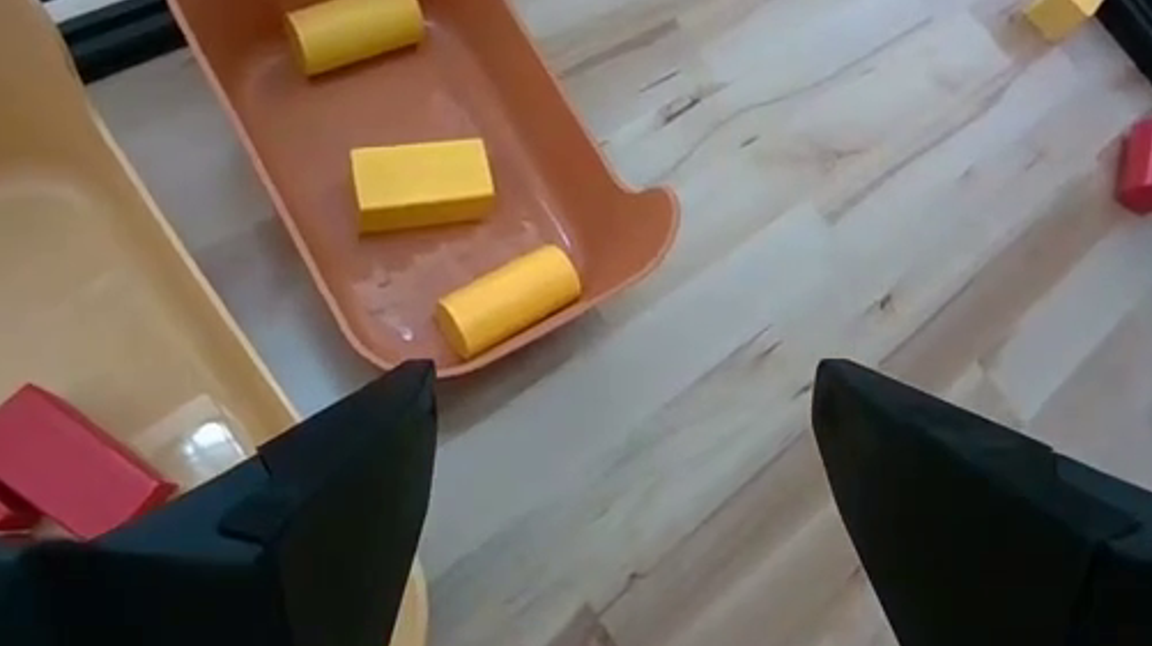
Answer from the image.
Is the yellow block seen at [525, 290] too wide to fit in the gripper, which opens to 1.6 cm?
Yep.
Moving the yellow block seen at [525, 290] horizontally to reach the red block seen at [37, 447]: right or left?
Left.
Imagine someone sliding the orange bin seen at [463, 86] over to the red block seen at [37, 447]. Right or left, in the image?
Left.
The direction from the yellow block seen at [525, 290] to the orange bin seen at [463, 86] in the image: down or up?
Up.
From the camera's point of view, does the orange bin seen at [463, 86] need to move closer or farther to get to the red block seen at [37, 447]?
Closer.
Relative to the photo, should the red block seen at [37, 447] be pushed down or up so it arrives at the yellow block seen at [525, 290]?
Up.
